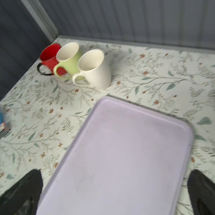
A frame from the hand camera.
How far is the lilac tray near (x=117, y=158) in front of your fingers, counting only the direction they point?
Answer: 18.7 cm
